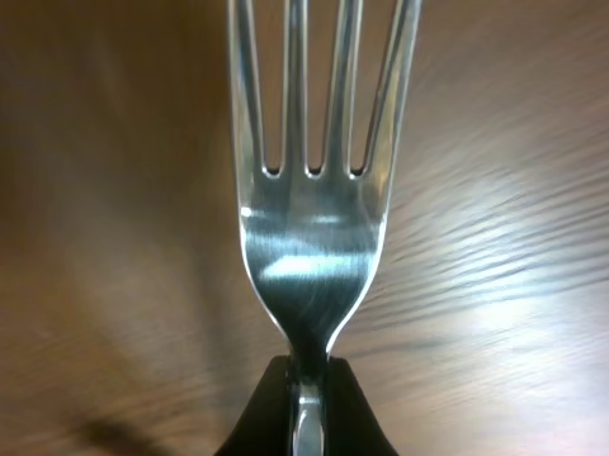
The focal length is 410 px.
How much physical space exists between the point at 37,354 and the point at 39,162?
62 millimetres

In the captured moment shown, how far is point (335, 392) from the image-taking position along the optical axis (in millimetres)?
74

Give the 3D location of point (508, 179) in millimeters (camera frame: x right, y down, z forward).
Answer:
(53, -13, 106)

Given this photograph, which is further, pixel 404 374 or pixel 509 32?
pixel 404 374

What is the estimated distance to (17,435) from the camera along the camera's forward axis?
0.138 meters

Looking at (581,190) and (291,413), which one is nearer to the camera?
(291,413)

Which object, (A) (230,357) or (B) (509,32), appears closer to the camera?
(B) (509,32)

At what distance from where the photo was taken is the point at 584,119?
99 mm

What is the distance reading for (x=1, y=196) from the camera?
9.8 centimetres

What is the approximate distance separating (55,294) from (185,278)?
3.6 cm

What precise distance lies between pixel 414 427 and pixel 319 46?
135 mm

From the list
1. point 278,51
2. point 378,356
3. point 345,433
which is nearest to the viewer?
point 345,433

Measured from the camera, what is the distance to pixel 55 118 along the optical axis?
0.298 ft

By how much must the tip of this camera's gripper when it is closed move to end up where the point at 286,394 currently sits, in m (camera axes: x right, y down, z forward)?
(-0.004, -0.002, -0.015)

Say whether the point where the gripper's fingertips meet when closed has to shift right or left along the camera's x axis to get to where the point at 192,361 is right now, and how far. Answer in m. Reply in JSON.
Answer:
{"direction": "left", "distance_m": 0.035}

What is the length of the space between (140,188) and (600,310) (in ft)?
0.467

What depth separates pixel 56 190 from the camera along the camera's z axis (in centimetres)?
9.9

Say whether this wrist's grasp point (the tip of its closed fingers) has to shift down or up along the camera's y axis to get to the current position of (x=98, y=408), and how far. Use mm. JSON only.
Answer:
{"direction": "down", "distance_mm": 25}

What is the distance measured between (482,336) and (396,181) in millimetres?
64

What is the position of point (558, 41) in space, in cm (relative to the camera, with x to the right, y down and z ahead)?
(5.7, -4.2, 9.0)

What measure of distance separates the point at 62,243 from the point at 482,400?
0.144 metres

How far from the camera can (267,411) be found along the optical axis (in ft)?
0.221

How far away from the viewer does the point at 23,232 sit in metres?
0.103

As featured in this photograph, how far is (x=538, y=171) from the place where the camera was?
0.345 feet

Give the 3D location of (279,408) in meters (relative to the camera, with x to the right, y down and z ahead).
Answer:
(-0.004, 0.031, 0.070)

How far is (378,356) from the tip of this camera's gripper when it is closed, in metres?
0.045

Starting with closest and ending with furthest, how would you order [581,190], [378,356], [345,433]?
[345,433] < [581,190] < [378,356]
